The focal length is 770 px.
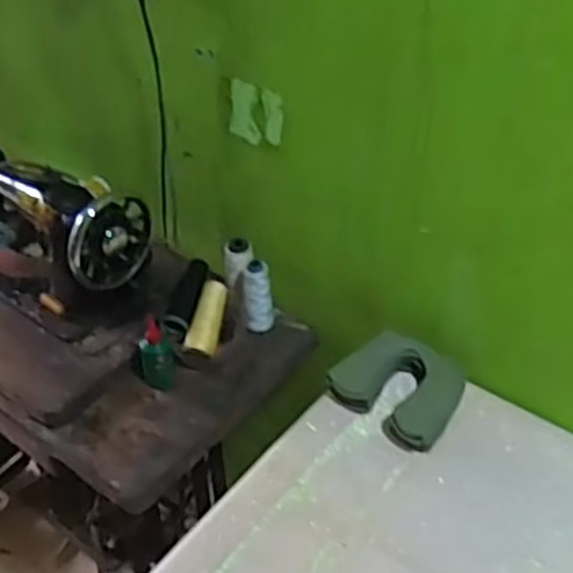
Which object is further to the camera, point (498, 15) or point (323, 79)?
point (323, 79)

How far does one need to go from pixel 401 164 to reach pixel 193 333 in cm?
35.9

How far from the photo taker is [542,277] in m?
0.894

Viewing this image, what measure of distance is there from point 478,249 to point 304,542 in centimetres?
40.4

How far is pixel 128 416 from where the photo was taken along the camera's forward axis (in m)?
1.039

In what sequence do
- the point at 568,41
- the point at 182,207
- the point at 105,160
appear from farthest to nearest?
the point at 105,160 > the point at 182,207 > the point at 568,41

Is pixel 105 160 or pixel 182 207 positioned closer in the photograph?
pixel 182 207

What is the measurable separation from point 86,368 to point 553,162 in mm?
645

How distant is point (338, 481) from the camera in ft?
3.059

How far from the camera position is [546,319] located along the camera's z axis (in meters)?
0.911

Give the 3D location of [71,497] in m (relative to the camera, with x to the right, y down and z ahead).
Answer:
(-0.498, 0.489, 1.751)

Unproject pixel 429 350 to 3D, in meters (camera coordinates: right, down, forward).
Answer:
(0.188, 0.085, 1.016)

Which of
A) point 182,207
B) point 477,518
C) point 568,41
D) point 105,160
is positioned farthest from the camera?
point 105,160

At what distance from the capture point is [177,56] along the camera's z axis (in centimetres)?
106.7

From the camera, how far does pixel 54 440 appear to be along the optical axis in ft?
3.316

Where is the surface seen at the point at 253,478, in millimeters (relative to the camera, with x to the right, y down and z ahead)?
(-41, 237, 938)

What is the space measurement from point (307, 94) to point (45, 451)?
0.587 meters

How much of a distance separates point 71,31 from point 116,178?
0.277 m

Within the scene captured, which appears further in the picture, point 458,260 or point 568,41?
point 458,260

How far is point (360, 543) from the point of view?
0.875 m

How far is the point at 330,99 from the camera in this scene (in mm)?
961

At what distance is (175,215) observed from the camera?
48.56 inches

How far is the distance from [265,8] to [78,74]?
1.462 ft
